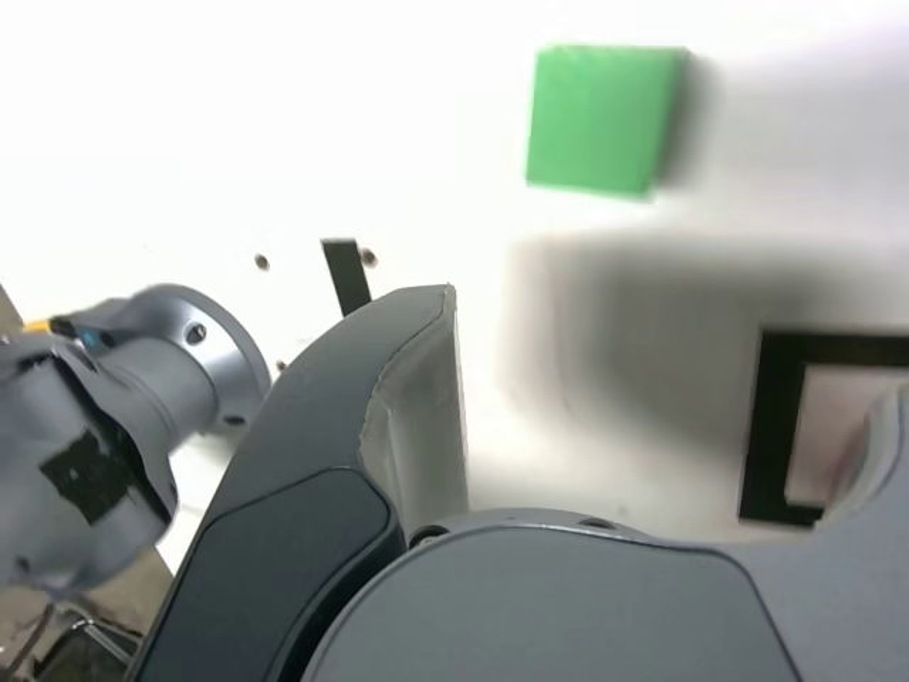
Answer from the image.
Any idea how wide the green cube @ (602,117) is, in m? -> 0.040 metres wide.
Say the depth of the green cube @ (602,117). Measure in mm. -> That's 161 millimetres.
